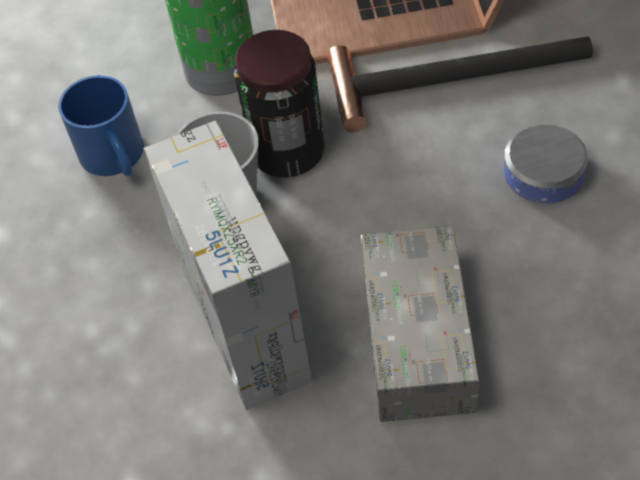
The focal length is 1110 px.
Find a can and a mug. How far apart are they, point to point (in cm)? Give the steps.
Can: at (545, 163), depth ≈ 113.9 cm
Mug: at (105, 139), depth ≈ 117.2 cm
Gap across the image ≈ 46.0 cm
Depth gap = 117.2 - 113.9 = 3.3 cm
Straight-line distance = sqrt(gap across the image^2 + depth gap^2) = sqrt(46.0^2 + 3.3^2) = 46.1 cm
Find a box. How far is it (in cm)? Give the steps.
Pixel: (419, 325)
Opposite edges: (411, 230), (431, 416)
Size in pixels = sqrt((431 - 411)^2 + (416 - 230)^2) = 187 px
True size ≈ 17.8 cm
Depth = focal length * true size / size in pixels = 1110 * 17.8 / 187 = 105.7 cm
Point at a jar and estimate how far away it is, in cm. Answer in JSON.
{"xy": [281, 101], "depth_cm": 109.3}
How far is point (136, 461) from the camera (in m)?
1.02
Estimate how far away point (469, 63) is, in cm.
124.1
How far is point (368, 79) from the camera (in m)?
1.24
